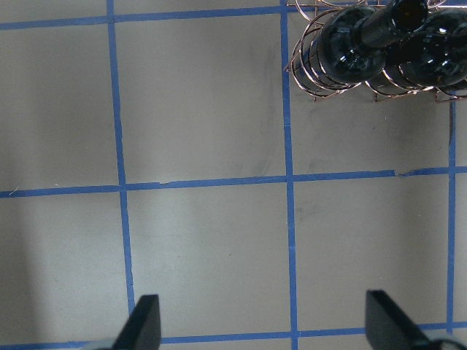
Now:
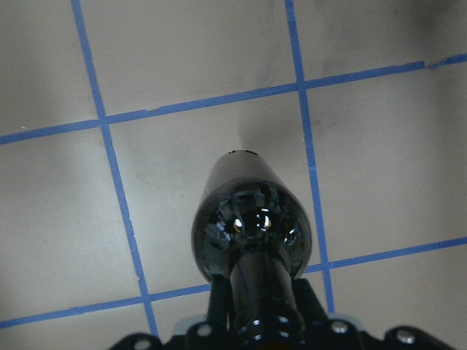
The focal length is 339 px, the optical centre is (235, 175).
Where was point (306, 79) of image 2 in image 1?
[294, 173]
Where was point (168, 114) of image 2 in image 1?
[176, 188]
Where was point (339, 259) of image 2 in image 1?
[307, 330]
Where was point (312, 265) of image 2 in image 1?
[283, 332]
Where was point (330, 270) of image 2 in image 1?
[298, 338]
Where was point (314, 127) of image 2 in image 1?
[296, 214]
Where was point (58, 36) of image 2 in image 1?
[96, 116]
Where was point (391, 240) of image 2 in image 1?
[355, 319]
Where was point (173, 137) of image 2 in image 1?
[178, 207]
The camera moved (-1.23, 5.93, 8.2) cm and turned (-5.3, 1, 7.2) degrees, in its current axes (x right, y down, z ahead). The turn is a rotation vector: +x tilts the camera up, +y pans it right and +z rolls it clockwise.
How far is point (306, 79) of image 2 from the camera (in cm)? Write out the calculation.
Same point in image 1: (294, 173)
Lens distortion: small
With the camera's turn undone = (294, 173) rotated by (5.3, -1, -7.2) degrees = (286, 135)
Shift in y = 135 - 79 = 56 px
Pixels from centre = 135 - 175 = -40 px
Depth = (focal length * move down - pixels from centre * move ahead) / shift = (339 * 5.93 - (-40) * 8.2) / 56 = (2010.27 - (-328)) / 56 = 2338.27 / 56 = 41.8 cm
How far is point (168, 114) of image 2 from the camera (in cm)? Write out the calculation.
Same point in image 1: (176, 188)
Lens distortion: small
With the camera's turn undone = (176, 188) rotated by (5.3, -1, -7.2) degrees = (170, 164)
Shift in y = 164 - 114 = 50 px
Pixels from centre = 164 - 175 = -11 px
Depth = (focal length * move down - pixels from centre * move ahead) / shift = (339 * 5.93 - (-11) * 8.2) / 50 = (2010.27 - (-90.2)) / 50 = 2100.47 / 50 = 42.0 cm
